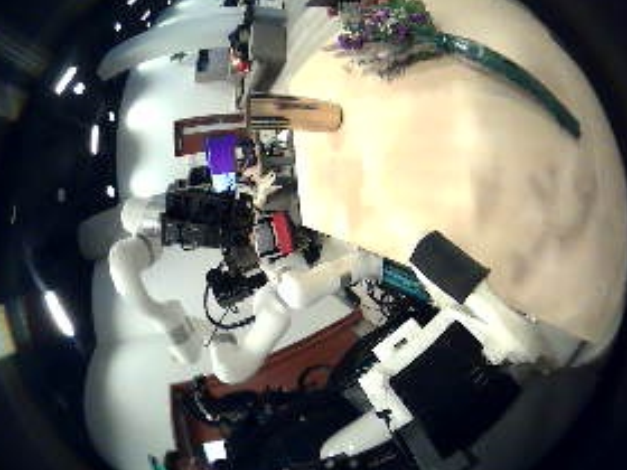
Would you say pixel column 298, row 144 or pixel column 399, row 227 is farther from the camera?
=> pixel column 298, row 144
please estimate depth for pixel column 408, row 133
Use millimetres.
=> 311
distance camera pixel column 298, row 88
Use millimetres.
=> 628
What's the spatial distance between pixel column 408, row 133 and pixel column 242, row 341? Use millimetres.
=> 684
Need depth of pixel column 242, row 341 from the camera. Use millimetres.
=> 414
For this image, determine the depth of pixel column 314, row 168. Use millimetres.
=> 686
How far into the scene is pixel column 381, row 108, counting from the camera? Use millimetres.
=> 346
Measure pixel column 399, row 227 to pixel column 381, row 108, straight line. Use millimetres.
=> 311
